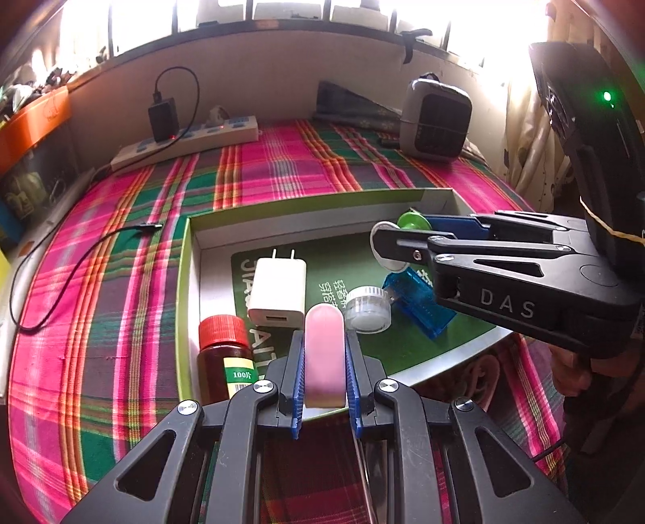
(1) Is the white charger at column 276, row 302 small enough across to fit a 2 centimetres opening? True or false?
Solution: false
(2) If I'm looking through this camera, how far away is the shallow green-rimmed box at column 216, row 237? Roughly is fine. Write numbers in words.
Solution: eighteen centimetres
